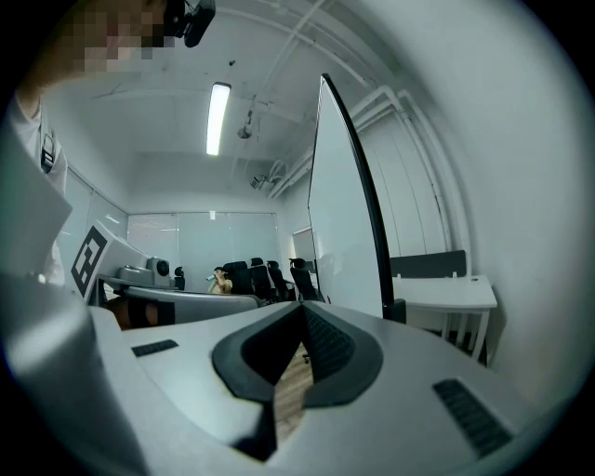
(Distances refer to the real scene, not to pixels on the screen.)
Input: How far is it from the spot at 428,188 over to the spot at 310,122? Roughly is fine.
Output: 2.09 m
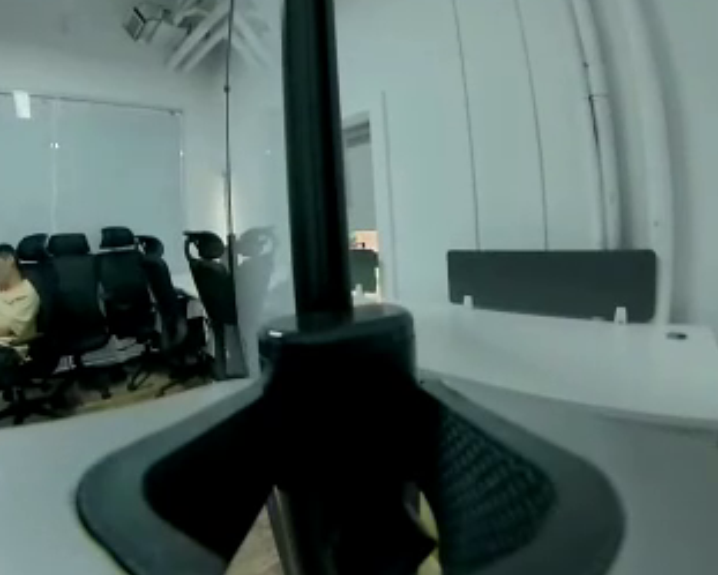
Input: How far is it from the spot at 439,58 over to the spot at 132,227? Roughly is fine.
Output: 2.74 m
